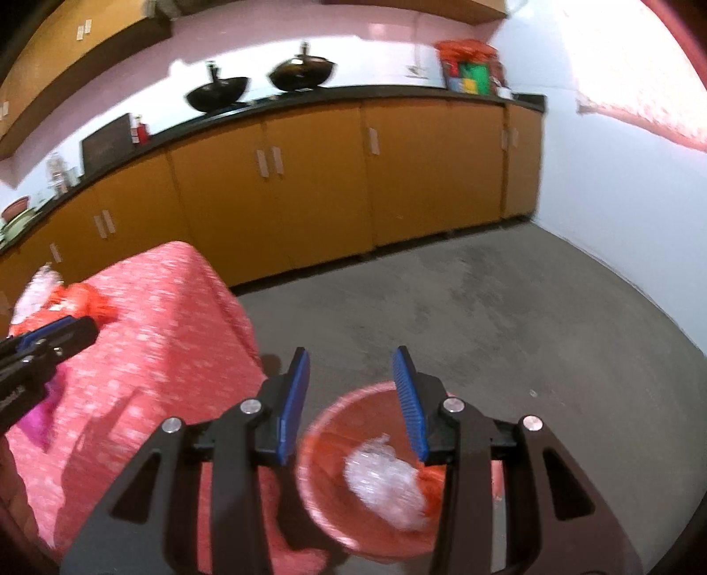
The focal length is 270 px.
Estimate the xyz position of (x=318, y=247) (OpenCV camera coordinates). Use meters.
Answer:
(-0.143, -0.177, 1.141)

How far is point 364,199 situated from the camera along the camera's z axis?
108.3 cm

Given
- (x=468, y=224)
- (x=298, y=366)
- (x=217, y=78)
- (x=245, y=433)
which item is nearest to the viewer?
(x=245, y=433)

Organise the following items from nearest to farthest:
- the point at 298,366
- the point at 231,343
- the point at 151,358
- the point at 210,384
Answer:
the point at 298,366 → the point at 151,358 → the point at 210,384 → the point at 231,343

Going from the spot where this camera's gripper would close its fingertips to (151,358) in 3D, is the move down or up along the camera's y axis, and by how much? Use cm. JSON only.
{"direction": "down", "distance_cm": 3.2}

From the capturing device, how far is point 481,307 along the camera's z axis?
0.916 m

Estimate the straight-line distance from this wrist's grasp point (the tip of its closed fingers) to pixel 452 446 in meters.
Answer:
0.071

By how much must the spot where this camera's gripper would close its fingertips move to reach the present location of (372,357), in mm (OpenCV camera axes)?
(62, 172, 679)

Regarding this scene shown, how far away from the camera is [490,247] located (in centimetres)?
125.3

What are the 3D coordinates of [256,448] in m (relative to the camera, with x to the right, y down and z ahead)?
(-0.027, 0.045, 0.063)

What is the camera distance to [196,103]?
827mm

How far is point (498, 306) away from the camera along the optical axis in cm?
90.2

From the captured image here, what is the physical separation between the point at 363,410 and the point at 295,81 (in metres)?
1.243

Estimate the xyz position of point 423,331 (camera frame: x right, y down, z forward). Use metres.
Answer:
(0.234, 0.142, 0.864)

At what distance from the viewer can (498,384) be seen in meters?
0.647

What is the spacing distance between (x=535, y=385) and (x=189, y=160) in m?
1.355

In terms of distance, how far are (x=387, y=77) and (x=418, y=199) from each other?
87.9 centimetres

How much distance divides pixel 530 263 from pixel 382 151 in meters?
0.858

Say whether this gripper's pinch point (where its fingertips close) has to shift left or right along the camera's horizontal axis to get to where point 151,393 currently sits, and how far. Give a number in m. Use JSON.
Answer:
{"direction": "left", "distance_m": 0.179}

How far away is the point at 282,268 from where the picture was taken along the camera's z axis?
1.140 metres

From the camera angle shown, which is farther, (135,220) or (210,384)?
(135,220)

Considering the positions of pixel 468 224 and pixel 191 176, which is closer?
pixel 191 176

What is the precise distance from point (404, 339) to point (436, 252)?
58.5 centimetres

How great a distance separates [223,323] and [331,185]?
713 millimetres

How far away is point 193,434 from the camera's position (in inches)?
2.58

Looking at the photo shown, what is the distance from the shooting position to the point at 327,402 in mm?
692
